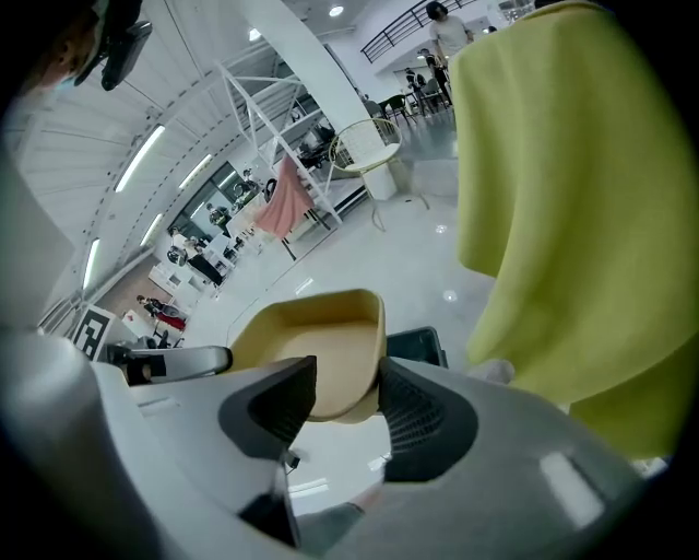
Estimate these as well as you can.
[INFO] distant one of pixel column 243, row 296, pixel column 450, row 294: pixel column 243, row 296
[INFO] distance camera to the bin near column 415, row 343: 1.3 ft
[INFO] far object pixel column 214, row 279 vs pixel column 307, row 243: pixel column 214, row 279
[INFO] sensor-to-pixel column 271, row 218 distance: 4.7 ft
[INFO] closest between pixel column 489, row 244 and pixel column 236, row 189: pixel column 489, row 244
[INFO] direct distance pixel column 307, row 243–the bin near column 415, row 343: 5.3 ft
